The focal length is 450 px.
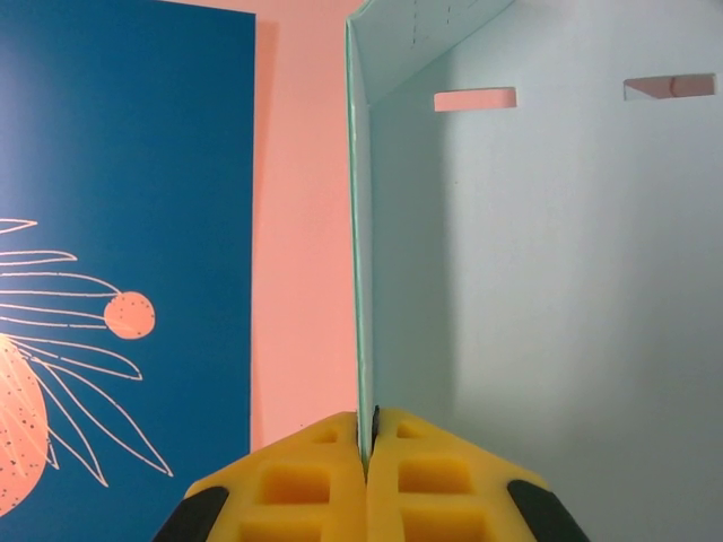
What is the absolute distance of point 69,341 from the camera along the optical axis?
32.6 cm

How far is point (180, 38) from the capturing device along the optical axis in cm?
32.3

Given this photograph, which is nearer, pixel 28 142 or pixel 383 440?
pixel 383 440

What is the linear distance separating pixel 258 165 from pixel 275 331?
13.2 cm

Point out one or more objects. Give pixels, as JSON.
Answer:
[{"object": "paper box", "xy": [542, 282]}]

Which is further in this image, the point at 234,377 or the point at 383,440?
the point at 234,377

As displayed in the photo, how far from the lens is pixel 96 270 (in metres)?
0.325

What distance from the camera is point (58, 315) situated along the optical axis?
1.058ft

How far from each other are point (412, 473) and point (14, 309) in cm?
35.5

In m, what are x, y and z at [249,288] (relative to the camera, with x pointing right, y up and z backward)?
(-0.089, -0.014, -0.352)

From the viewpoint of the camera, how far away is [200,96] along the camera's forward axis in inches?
12.98

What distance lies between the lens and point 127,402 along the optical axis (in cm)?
33.9

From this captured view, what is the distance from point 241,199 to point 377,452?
11.76 inches

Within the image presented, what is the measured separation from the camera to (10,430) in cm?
32.3

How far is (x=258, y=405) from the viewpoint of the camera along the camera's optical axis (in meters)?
0.363

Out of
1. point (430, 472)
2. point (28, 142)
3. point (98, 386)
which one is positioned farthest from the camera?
point (98, 386)

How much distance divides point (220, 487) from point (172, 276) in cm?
30.3

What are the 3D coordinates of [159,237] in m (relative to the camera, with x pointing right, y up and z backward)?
(-0.152, 0.025, -0.333)
